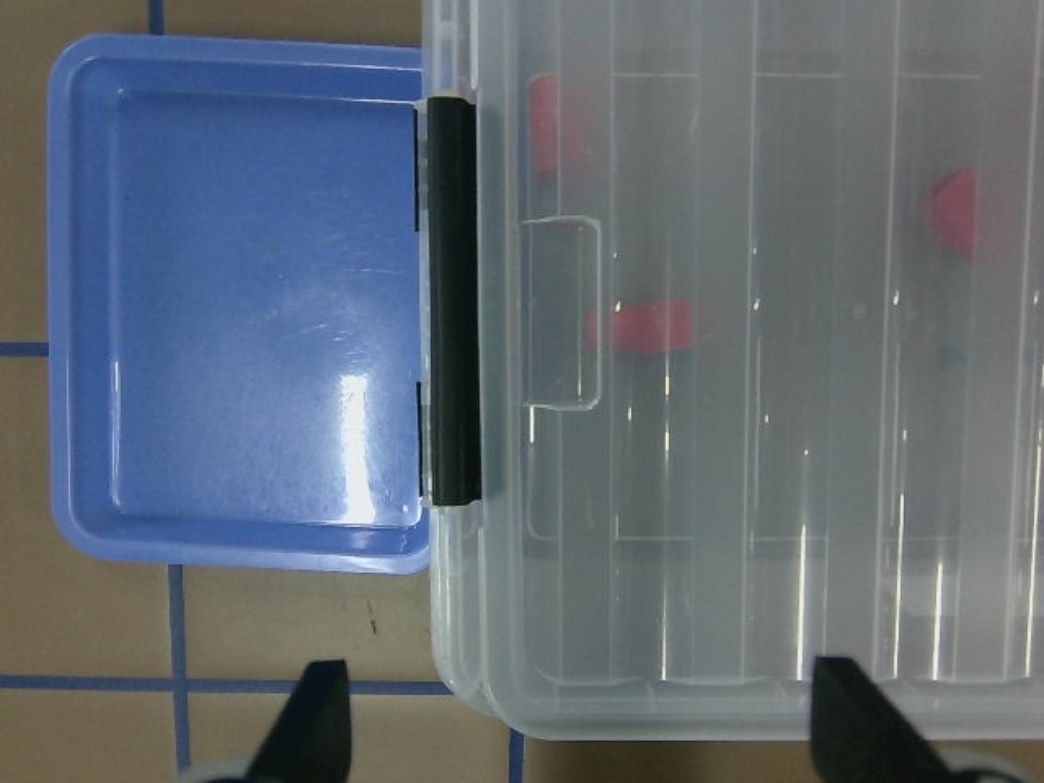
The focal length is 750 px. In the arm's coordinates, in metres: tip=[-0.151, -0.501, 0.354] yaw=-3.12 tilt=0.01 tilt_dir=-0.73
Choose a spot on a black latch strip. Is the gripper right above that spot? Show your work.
Black latch strip: at (454, 452)
Where the gripper would land: (548, 428)
Gap right in the image ≈ -0.046 m
Gap up in the image ≈ 0.015 m (measured in the arm's xy plane; from this camera angle, the point appears below the landing spot)
Image right, in the arm's axes = (cos(yaw), sin(yaw)) = (cos(-3.12), sin(-3.12)) = (-1.000, -0.022)
Image up, in the arm's axes = (-sin(yaw), cos(yaw)) = (0.022, -1.000)
Move = gap right × image right + gap up × image up = -0.046 × (-1.000, -0.022) + 0.015 × (0.022, -1.000) = (0.046, -0.014) m
Target = tip + move = (-0.151, -0.501) + (0.046, -0.014) = (-0.105, -0.515) m
Distance to move = √(0.046² + (-0.014)²) = 0.048 m
Lined up (within 0.02 m)? 0.048 ≥ 0.02, so no
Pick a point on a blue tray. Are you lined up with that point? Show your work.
Blue tray: at (237, 322)
Where the gripper would land: (548, 428)
Gap right in the image ≈ -0.206 m
Gap up in the image ≈ 0.074 m
Image right, in the arm's axes = (cos(yaw), sin(yaw)) = (cos(-3.12), sin(-3.12)) = (-1.000, -0.022)
Image up, in the arm's axes = (-sin(yaw), cos(yaw)) = (0.022, -1.000)
Move = gap right × image right + gap up × image up = -0.206 × (-1.000, -0.022) + 0.074 × (0.022, -1.000) = (0.208, -0.069) m
Target = tip + move = (-0.151, -0.501) + (0.208, -0.069) = (0.057, -0.570) m
Distance to move = √(0.208² + (-0.069)²) = 0.219 m
Lined up (within 0.02 m)? 0.219 ≥ 0.02, so no
